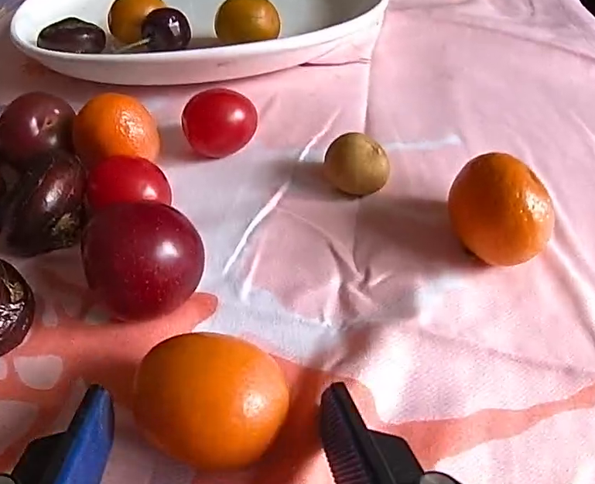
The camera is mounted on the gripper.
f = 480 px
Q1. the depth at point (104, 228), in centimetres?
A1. 13.4 cm

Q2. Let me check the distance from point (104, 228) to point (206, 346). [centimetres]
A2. 5.1 cm

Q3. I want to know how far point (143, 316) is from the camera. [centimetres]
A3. 13.8 cm

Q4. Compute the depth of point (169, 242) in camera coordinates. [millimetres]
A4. 135 mm

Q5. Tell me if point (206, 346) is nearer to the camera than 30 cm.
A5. yep

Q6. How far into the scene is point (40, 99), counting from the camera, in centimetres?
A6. 18.2 cm

